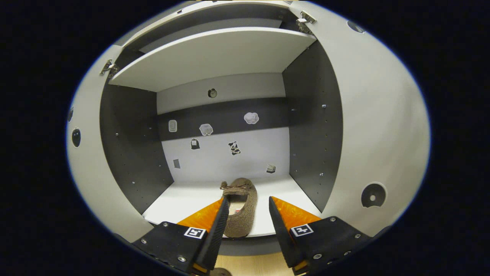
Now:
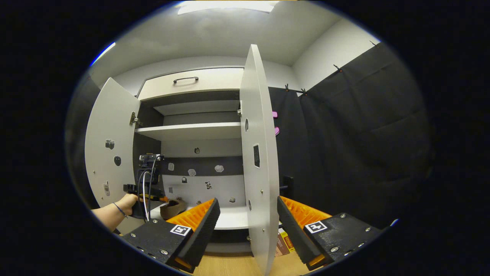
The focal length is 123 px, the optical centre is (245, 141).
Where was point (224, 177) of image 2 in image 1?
[259, 133]
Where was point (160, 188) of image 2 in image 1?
[162, 163]
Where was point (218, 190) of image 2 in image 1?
[250, 155]
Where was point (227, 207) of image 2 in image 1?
[263, 182]
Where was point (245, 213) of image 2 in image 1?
[296, 191]
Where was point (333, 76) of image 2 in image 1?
out of view
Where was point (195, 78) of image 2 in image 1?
out of view
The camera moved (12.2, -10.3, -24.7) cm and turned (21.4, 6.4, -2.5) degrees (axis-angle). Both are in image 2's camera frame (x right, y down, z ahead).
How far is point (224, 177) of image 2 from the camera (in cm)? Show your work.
In image 1: (259, 133)
Lens distortion: too large to triangulate
Depth by eye ~ 66.1 cm
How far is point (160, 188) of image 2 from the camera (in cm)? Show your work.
In image 1: (162, 163)
Lens distortion: too large to triangulate
Depth by eye ~ 54.5 cm
